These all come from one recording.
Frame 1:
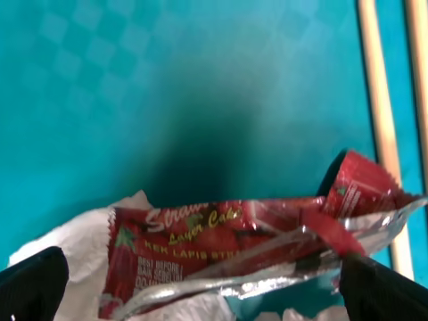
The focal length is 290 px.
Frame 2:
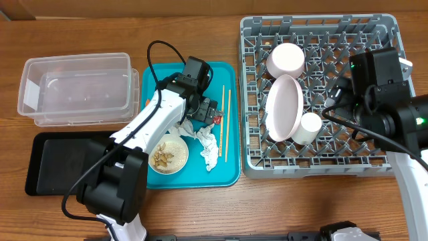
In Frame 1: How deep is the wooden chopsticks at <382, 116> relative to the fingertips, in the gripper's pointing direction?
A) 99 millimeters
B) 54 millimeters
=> B
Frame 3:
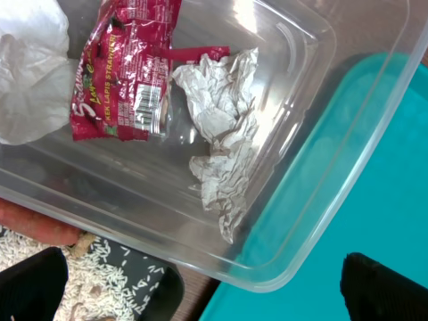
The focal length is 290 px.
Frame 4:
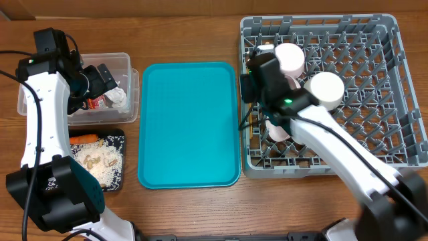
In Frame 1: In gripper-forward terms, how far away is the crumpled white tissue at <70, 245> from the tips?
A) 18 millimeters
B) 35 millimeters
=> B
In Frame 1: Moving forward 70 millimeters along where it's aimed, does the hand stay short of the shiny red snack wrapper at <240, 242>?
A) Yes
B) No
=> B
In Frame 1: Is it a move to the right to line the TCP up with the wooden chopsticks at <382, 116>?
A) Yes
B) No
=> A
